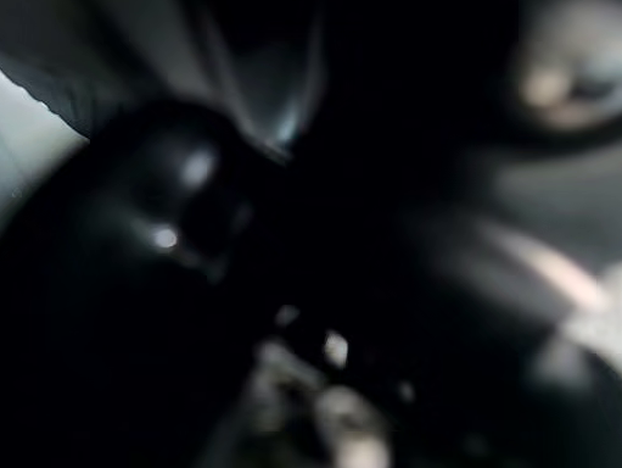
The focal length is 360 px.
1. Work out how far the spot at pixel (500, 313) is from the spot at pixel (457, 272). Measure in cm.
1.7 cm
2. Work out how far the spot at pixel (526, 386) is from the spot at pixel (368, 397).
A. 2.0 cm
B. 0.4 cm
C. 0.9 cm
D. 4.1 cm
D
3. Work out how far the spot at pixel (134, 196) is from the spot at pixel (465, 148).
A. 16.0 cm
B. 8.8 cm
B
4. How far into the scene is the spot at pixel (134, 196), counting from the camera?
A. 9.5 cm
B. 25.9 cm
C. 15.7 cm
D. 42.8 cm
A
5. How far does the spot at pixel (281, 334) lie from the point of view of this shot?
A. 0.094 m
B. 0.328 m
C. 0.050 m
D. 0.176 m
A
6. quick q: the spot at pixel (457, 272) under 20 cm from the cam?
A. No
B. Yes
B
